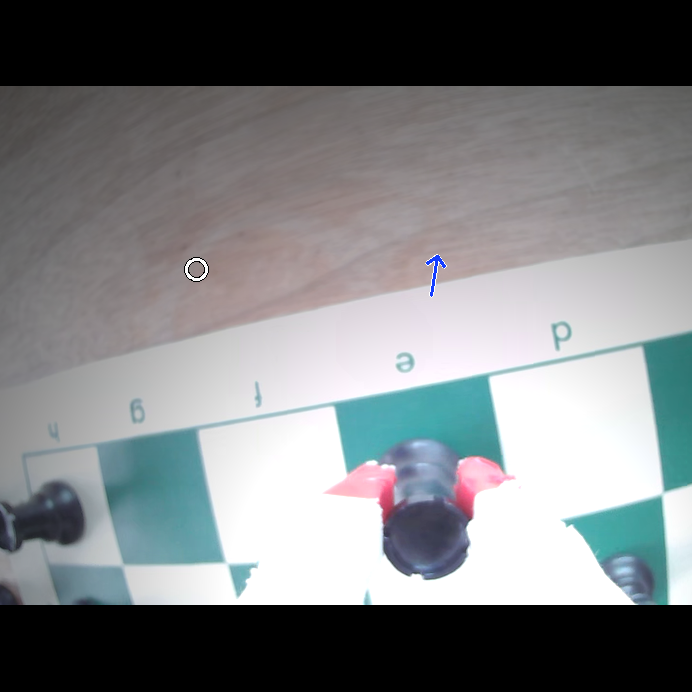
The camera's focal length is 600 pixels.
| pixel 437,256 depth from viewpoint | 142mm |
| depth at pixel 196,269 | 157mm |
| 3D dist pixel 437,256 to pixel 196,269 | 65mm |
